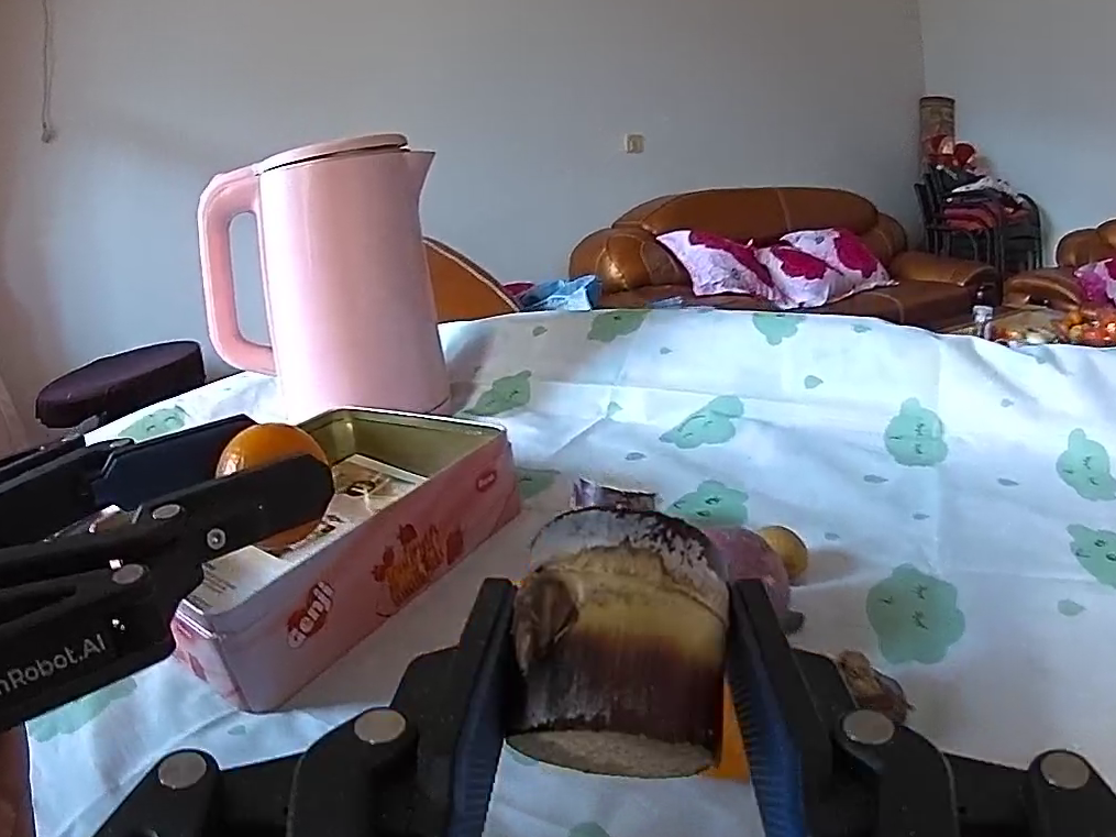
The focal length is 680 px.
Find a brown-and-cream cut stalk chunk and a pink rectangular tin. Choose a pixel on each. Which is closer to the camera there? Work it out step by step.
Brown-and-cream cut stalk chunk: pixel (615, 643), depth ≈ 9.1 cm
Pink rectangular tin: pixel (379, 558), depth ≈ 27.7 cm
Compare the depths: 9.1 < 27.7
Closer: brown-and-cream cut stalk chunk
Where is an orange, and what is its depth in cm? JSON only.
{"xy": [269, 450], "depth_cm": 16.8}
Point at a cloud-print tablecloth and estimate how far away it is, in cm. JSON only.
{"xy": [993, 656], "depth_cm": 22.1}
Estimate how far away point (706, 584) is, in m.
0.102
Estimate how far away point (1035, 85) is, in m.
3.302
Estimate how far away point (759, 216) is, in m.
3.094
